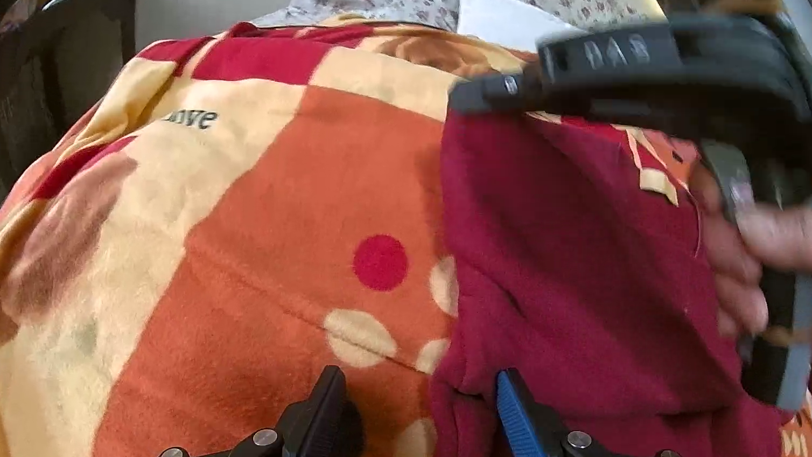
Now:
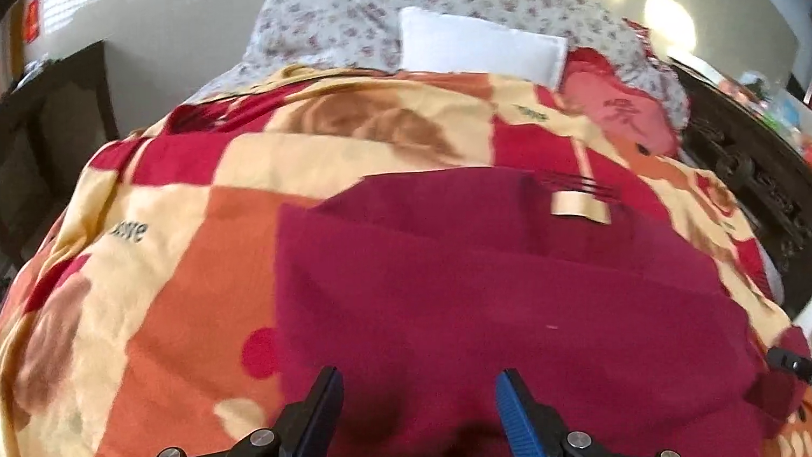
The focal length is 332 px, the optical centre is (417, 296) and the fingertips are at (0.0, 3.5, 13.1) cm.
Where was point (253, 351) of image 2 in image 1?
[369, 259]
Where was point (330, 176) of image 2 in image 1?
[444, 102]
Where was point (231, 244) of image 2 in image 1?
[333, 146]
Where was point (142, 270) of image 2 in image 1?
[212, 155]
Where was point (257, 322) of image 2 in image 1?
[374, 228]
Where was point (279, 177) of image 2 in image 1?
[390, 91]
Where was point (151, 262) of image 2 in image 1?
[223, 149]
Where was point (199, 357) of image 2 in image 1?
[292, 258]
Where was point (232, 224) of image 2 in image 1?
[333, 127]
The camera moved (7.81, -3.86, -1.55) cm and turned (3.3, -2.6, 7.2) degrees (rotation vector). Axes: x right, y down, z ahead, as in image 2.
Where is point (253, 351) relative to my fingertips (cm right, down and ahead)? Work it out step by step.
In image 1: (369, 259)
Lens distortion: too large to triangulate
Depth: about 17.6 cm
Right of the camera: about -9.7 cm
Down from the camera: about 3.3 cm
Offset = (right, down, depth) - fingertips = (-9.7, 3.3, 17.6) - (0.0, 3.5, 13.1) = (-9.7, -0.2, 4.5) cm
If I closed now, would that point be between the fingertips? no
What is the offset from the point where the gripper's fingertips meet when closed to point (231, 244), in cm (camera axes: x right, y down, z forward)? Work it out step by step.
In image 1: (333, 146)
Lens distortion: too large to triangulate
Depth: about 20.9 cm
Right of the camera: about -13.3 cm
Down from the camera: about -3.7 cm
Offset = (right, down, depth) - fingertips = (-13.3, -3.7, 20.9) - (0.0, 3.5, 13.1) = (-13.3, -7.2, 7.8) cm
If I closed now, would that point be between the fingertips? no
